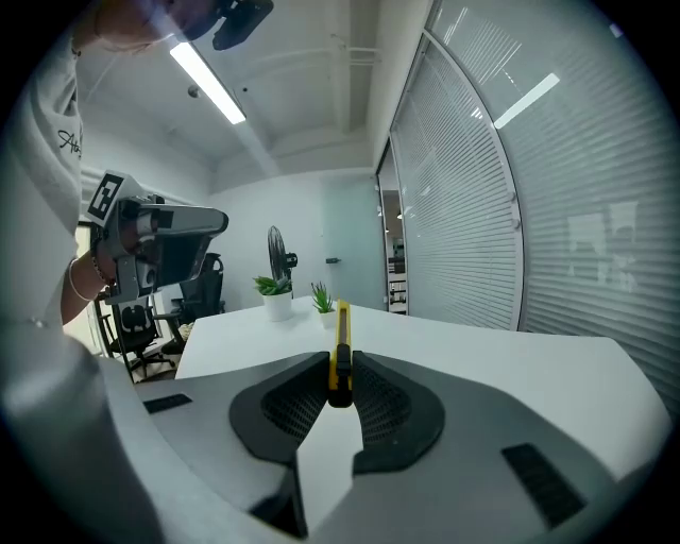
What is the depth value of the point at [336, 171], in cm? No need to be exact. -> 235 centimeters
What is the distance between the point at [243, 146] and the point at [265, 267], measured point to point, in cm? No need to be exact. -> 240 centimeters
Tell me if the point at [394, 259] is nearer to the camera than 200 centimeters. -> No
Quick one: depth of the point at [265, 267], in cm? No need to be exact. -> 250 centimeters
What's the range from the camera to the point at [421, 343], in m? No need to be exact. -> 0.32 meters
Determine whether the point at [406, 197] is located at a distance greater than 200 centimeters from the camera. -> No
